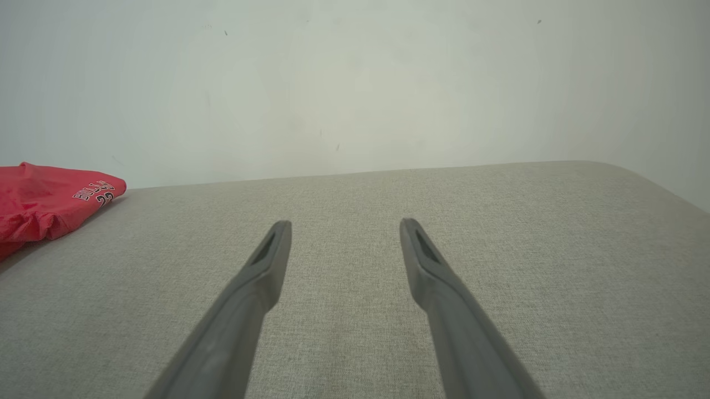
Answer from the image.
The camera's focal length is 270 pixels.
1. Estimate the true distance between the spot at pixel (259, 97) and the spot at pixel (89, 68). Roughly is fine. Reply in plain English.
Straight line: 0.40 m.
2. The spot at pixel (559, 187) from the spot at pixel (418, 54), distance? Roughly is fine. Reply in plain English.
I'd say 0.35 m.
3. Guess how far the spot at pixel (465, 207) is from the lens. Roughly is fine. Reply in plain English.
That's 0.31 m.
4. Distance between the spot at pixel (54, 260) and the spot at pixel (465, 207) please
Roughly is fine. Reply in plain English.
roughly 0.50 m
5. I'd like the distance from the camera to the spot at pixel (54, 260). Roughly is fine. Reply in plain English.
About 0.31 m from the camera.
